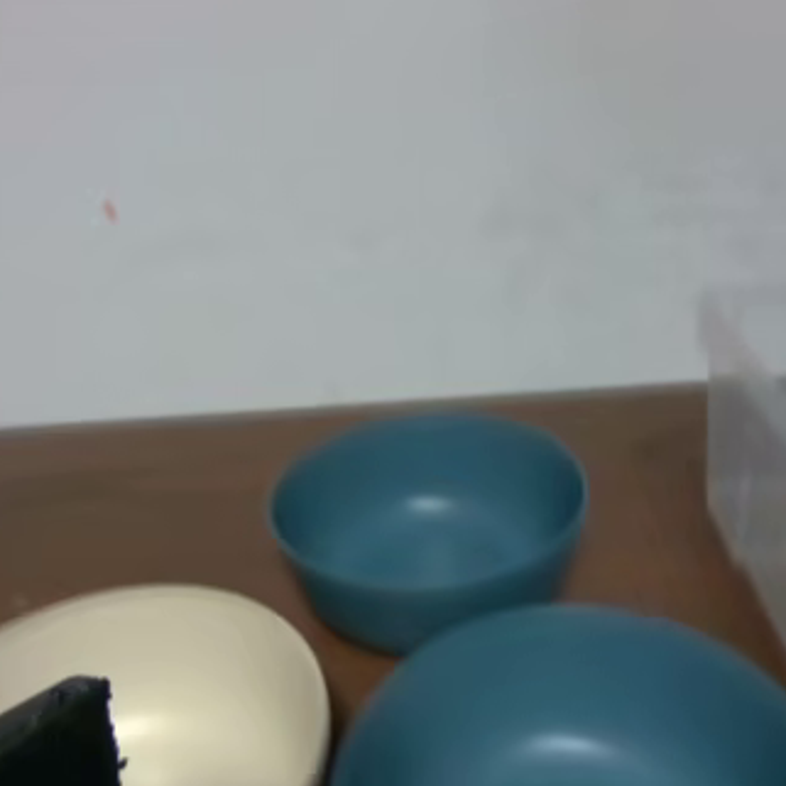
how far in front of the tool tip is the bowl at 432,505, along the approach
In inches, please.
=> 14.0 in
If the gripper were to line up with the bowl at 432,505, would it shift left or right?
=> left
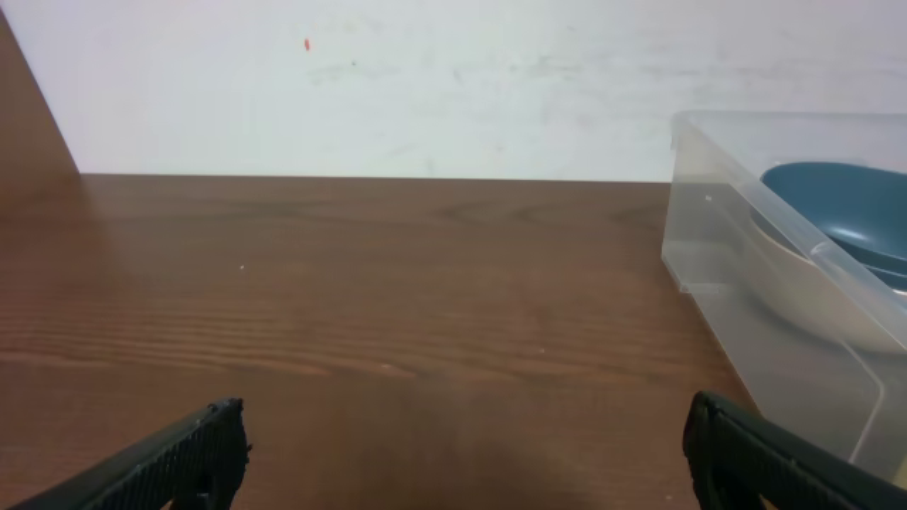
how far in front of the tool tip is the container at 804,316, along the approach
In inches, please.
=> 5.3 in
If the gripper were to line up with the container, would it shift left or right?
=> right
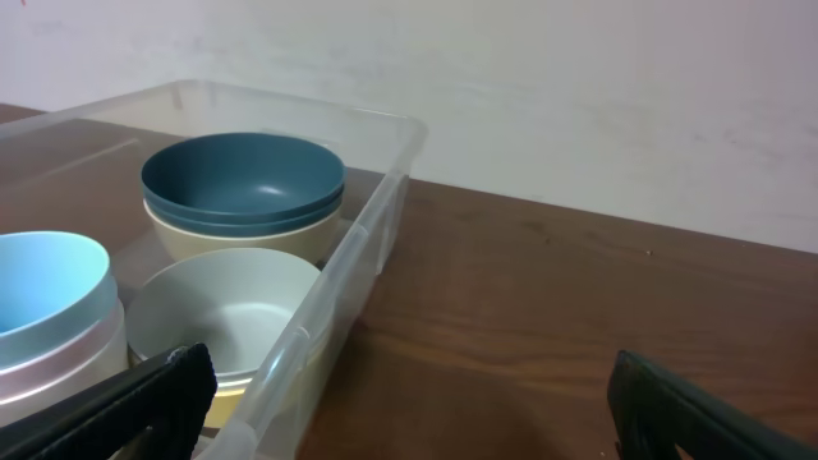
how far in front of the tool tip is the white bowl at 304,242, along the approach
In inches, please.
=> 8.7 in
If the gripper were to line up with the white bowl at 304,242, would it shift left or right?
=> left
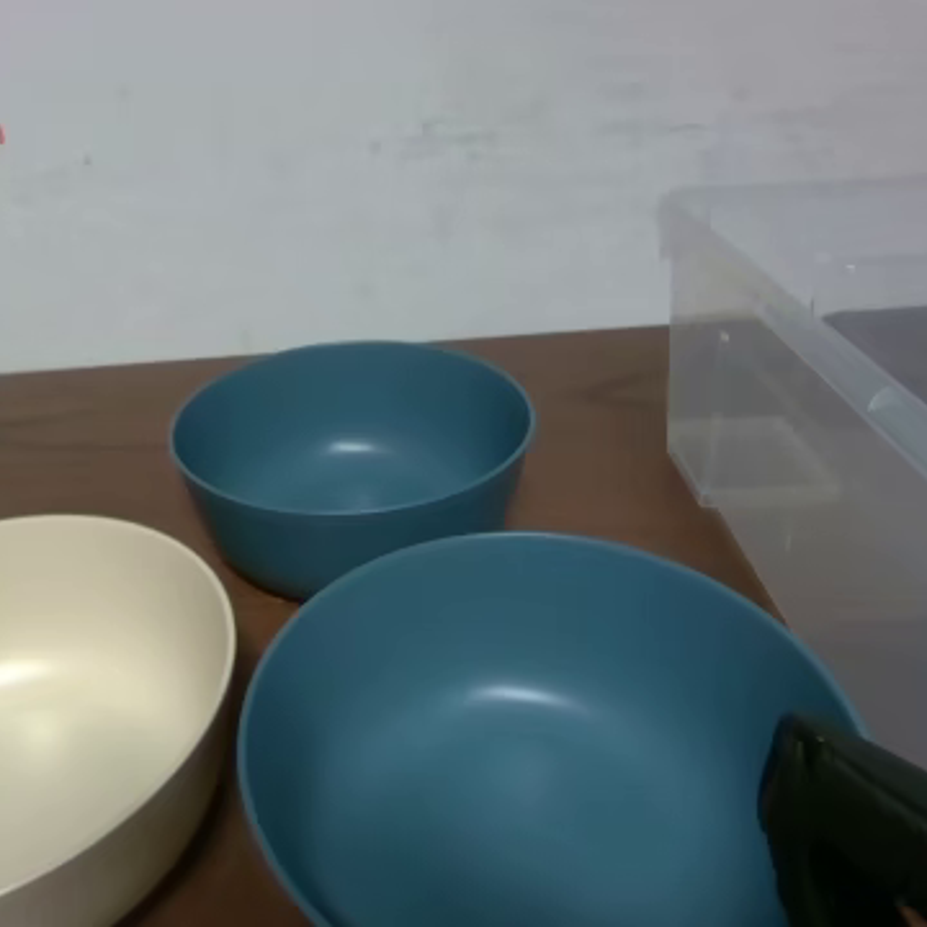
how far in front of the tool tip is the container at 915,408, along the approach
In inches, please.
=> 5.4 in
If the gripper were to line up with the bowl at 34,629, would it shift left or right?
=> left
